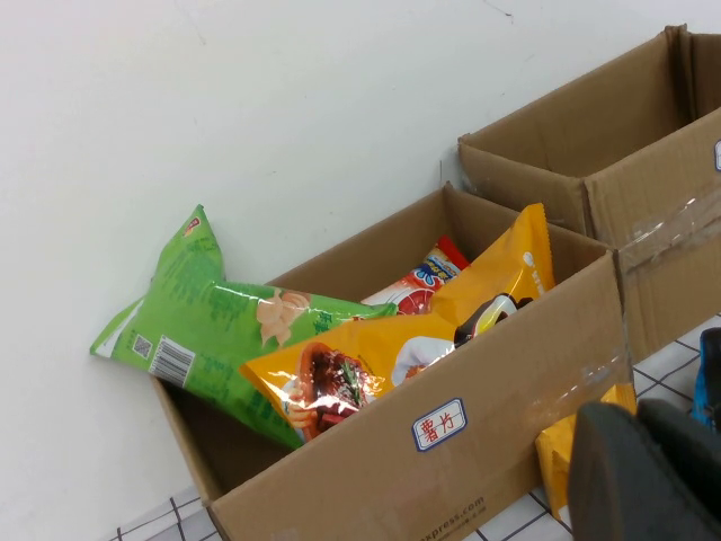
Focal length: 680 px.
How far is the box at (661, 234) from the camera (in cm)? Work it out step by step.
Physical size ≈ 25.5 cm
Edges: (579, 78), (706, 319)
Size in pixels = √((706 − 579)² + (319 − 78)²) = 272 px
Depth = focal length × physical size ÷ size in pixels = 680 × 25.5 ÷ 272 = 63.8 cm
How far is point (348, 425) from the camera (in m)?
0.40
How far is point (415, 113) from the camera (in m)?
0.61
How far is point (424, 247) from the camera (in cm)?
64.4
